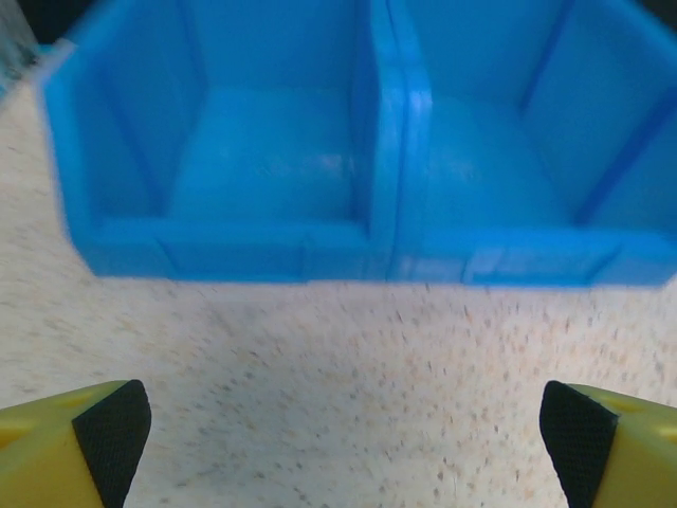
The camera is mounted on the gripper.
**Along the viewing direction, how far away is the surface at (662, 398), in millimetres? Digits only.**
210

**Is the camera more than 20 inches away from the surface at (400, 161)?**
no

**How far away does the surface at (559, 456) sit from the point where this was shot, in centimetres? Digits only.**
8.6

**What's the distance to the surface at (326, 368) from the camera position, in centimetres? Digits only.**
21.2

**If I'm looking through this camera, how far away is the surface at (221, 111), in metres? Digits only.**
0.346

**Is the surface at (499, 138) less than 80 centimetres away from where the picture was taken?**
yes

